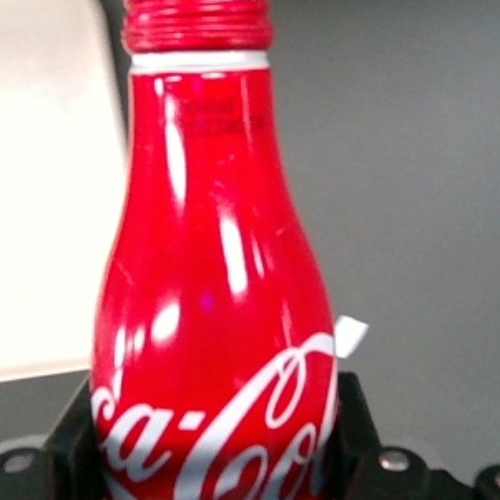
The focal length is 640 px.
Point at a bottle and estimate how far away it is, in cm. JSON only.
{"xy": [211, 381], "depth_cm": 10.9}
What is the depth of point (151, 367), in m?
0.111
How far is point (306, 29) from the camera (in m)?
0.432
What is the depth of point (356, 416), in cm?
12.4
